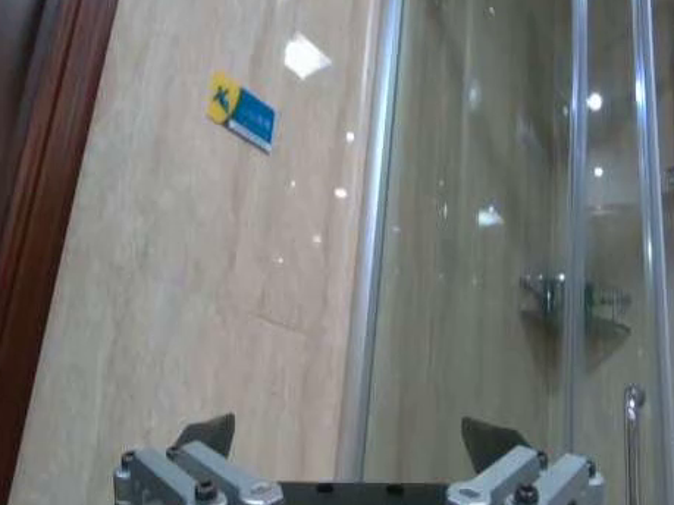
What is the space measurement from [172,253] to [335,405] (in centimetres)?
35.2

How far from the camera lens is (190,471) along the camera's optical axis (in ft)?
0.510

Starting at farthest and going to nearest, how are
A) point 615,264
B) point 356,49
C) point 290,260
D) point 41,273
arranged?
1. point 356,49
2. point 290,260
3. point 615,264
4. point 41,273

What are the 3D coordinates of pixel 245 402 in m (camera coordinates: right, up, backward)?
(-0.140, -0.174, -0.730)

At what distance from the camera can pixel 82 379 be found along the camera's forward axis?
0.579 metres

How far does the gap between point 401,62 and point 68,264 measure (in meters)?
0.719

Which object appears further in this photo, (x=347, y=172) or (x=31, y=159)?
(x=347, y=172)

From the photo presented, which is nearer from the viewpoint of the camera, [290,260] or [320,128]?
[290,260]

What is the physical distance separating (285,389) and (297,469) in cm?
10.1

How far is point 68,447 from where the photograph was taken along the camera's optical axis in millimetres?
560

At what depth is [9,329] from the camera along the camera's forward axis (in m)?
0.523

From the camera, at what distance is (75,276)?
1.923 ft

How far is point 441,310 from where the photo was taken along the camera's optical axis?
0.806m

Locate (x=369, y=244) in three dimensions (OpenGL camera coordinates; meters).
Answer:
(0.061, 0.011, -0.919)

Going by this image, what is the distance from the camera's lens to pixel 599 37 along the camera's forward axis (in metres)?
0.738

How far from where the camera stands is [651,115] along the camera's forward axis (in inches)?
26.39

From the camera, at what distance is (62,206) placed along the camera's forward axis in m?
0.571

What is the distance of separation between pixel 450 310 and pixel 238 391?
35.4cm

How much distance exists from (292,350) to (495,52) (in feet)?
1.784

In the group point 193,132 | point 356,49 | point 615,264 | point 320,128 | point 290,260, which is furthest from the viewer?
point 356,49

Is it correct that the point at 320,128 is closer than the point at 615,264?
No

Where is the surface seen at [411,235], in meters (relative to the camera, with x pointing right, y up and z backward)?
(0.138, 0.023, -0.893)

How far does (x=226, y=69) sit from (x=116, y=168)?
22.4cm
